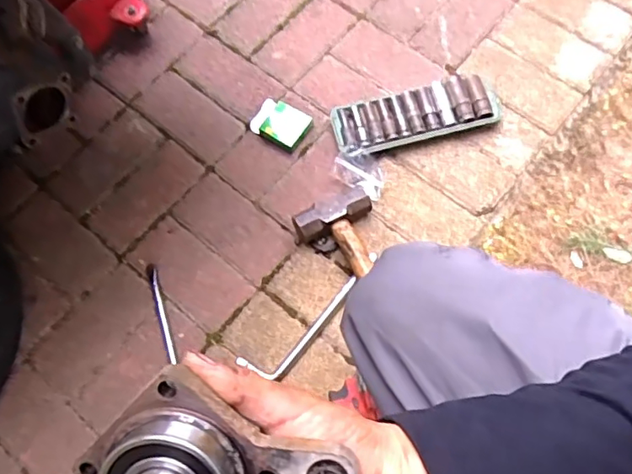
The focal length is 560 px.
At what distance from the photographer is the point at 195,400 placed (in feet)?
0.843

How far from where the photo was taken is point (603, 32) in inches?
38.48

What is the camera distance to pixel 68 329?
84.3 cm

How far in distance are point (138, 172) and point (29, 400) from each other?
383 millimetres

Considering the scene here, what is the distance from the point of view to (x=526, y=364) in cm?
44.9

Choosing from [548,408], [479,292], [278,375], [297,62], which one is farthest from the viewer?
[297,62]

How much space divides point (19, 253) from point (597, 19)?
106.5 cm

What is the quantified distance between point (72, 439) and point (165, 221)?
0.340 meters

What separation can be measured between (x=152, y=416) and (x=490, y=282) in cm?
33.0

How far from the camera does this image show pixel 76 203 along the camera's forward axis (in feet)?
3.042

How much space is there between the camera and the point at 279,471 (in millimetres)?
256

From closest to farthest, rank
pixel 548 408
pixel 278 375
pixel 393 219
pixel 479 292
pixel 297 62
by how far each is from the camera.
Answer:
pixel 548 408
pixel 479 292
pixel 278 375
pixel 393 219
pixel 297 62

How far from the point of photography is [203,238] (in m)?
0.873

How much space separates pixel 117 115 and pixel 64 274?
0.287m

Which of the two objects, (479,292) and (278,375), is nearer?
(479,292)

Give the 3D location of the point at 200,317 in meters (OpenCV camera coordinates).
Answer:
(-0.171, 0.120, 0.828)

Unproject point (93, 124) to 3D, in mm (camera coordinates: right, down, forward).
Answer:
(-380, -193, 963)

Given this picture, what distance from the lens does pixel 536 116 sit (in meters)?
0.921

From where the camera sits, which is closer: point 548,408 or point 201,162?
point 548,408

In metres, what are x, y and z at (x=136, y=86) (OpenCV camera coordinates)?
(-0.316, -0.265, 0.989)

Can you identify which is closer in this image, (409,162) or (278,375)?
(278,375)

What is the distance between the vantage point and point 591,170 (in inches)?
35.39

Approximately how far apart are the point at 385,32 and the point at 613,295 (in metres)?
0.588
